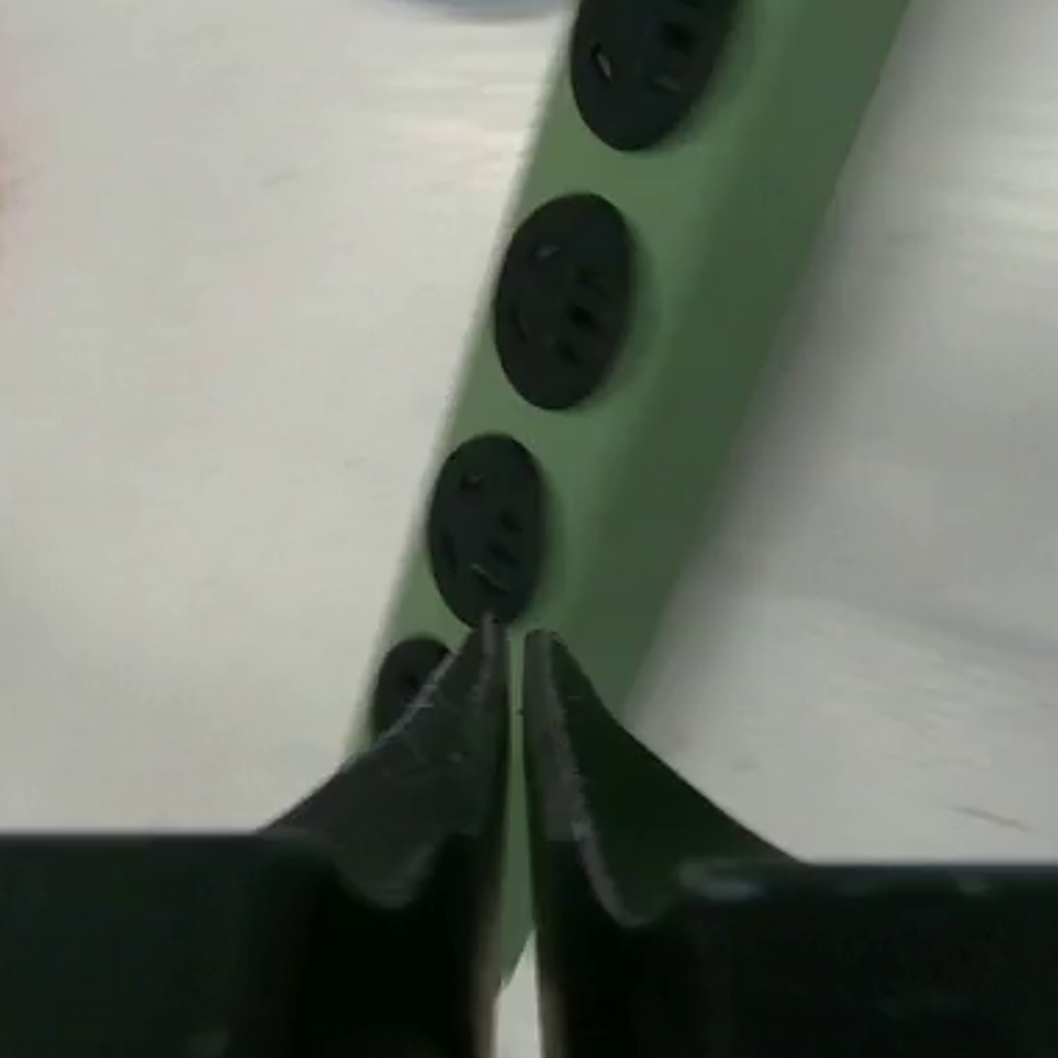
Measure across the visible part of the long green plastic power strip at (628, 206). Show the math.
Actual span ≈ 4.9 cm
Endpoints: (529, 167), (803, 276)
Apparent span = √((803 - 529)² + (276 - 167)²) = 295 px
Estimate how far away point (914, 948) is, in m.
0.032
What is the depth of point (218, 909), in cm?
3.3
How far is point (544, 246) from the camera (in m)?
0.177
